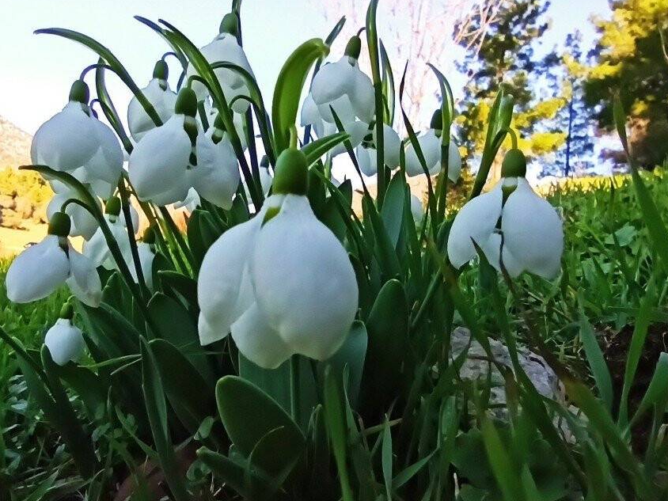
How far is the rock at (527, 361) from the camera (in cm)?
23.7
